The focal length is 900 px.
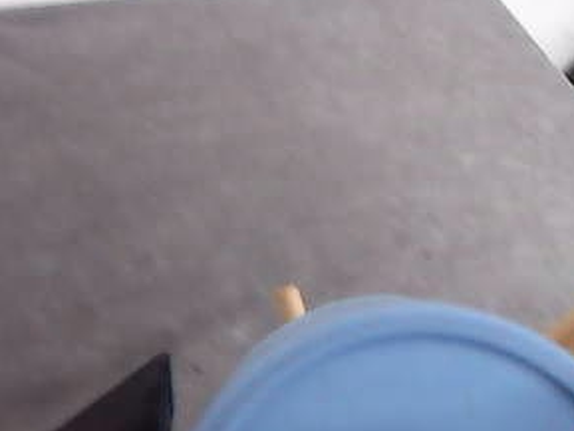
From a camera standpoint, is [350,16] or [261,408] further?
[350,16]

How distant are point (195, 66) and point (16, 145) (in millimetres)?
171

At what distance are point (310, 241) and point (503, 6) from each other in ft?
1.680

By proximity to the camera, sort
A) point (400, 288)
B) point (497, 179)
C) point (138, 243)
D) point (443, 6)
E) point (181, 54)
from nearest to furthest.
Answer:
1. point (138, 243)
2. point (400, 288)
3. point (181, 54)
4. point (497, 179)
5. point (443, 6)

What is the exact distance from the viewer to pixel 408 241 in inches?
27.74

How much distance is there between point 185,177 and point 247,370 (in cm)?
54.4

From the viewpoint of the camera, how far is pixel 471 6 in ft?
3.245

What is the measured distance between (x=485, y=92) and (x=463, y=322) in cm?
83.1

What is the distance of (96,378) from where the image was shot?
0.521 meters

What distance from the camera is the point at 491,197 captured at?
790 millimetres

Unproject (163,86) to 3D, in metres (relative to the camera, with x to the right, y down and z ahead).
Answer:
(-0.090, -0.096, 0.681)

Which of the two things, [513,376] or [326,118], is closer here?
[513,376]

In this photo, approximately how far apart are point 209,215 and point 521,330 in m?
0.537

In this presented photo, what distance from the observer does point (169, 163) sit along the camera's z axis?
637 millimetres

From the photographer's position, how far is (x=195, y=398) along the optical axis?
0.541 meters

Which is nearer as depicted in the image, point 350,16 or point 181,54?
point 181,54

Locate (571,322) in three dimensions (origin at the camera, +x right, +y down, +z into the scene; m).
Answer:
(0.068, 0.026, 0.211)

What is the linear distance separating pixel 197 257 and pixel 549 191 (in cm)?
39.1

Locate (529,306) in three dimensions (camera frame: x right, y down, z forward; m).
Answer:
(0.197, 0.075, 0.723)

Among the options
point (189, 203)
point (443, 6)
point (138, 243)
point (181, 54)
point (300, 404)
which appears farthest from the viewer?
point (443, 6)

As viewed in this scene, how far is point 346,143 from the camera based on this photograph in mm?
742

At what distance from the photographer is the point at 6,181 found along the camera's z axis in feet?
1.872

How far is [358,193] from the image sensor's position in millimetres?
712
